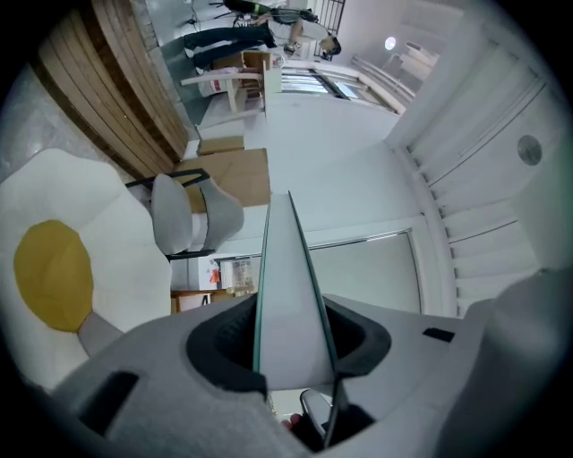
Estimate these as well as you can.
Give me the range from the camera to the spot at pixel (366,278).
44.7 in
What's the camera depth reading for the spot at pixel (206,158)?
44.7 in
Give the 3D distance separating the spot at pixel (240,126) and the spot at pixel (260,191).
32.1 in
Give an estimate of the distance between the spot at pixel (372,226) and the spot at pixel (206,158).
66.5 in
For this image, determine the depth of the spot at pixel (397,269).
45.9 in
